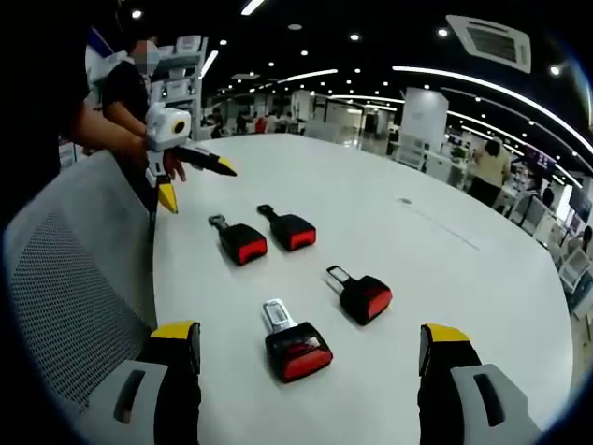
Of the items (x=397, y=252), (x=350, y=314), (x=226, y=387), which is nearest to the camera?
(x=226, y=387)

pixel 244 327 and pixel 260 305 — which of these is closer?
pixel 244 327

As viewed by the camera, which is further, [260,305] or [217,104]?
[217,104]

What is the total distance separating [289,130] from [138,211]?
18.465 ft

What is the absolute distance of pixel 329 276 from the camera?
0.850ft

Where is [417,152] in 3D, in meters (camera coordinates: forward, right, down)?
(2.669, 1.964, -1.164)

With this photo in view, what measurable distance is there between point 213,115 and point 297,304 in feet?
20.606

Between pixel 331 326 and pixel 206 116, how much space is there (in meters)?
6.489

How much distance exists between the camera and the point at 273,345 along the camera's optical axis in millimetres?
145

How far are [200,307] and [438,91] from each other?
6.252 meters

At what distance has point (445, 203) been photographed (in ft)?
1.865

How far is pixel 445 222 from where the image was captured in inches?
17.27

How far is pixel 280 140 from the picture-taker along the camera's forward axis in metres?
1.373

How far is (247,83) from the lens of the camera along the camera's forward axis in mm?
5303

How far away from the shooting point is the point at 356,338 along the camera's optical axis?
7.01 inches

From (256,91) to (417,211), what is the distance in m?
6.902

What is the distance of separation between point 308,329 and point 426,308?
0.172 m

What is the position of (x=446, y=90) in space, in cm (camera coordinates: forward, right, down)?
(317.7, 387.4, -355.6)

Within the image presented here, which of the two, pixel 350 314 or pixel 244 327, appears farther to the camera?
pixel 350 314

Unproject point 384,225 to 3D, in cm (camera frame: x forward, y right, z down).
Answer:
(39.1, 18.6, 0.6)

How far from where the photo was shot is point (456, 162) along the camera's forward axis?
237.0cm

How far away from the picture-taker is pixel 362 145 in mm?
5211

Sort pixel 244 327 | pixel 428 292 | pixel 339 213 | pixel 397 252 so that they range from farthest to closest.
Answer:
pixel 339 213, pixel 397 252, pixel 428 292, pixel 244 327
